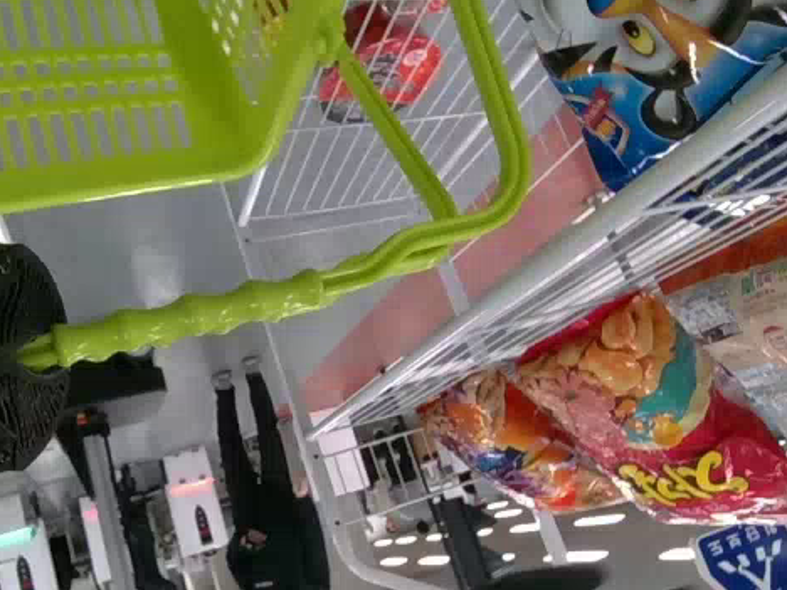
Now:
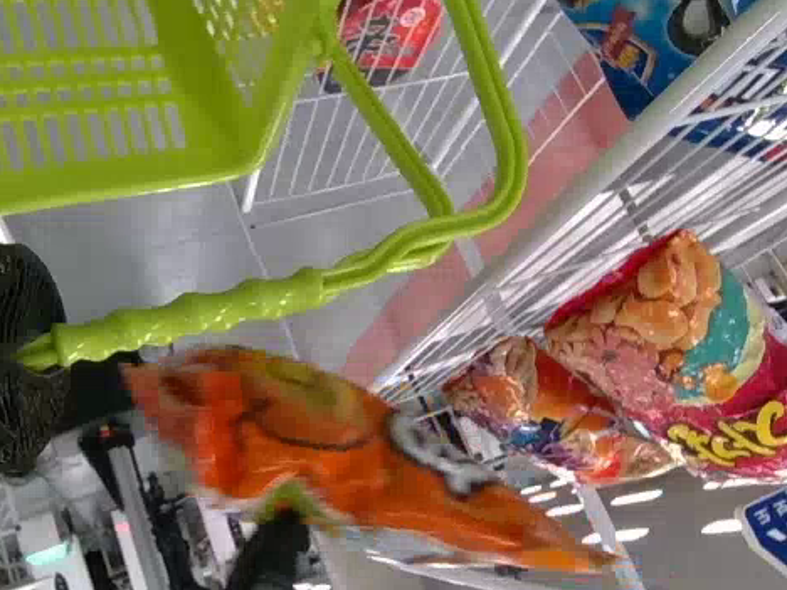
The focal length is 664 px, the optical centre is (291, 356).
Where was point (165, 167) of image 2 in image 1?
moved
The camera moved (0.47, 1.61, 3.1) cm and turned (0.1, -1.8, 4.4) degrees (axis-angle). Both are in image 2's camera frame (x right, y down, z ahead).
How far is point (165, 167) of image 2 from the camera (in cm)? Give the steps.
In image 1: it moved, so can't triangulate
Estimated depth ≈ 35.2 cm
